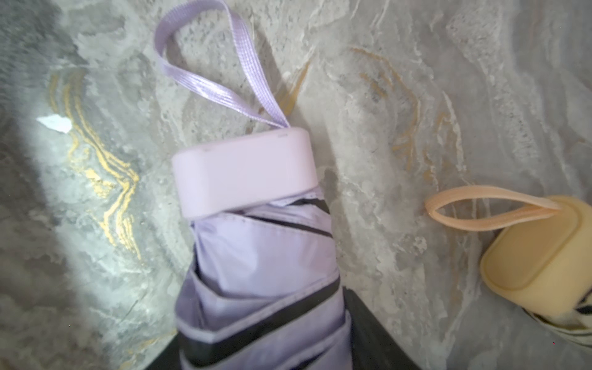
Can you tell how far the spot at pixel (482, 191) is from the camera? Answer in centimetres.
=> 10.2cm
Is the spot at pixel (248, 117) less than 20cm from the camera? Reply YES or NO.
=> YES
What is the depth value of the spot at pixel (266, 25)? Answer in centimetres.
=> 9.7cm
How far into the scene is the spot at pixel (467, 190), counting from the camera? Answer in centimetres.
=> 10.4cm
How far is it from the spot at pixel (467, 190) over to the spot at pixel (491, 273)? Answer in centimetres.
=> 4.5cm
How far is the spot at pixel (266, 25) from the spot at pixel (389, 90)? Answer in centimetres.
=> 6.8cm
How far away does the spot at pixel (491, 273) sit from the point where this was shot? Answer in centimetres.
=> 10.9cm
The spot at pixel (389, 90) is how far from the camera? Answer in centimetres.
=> 10.6cm
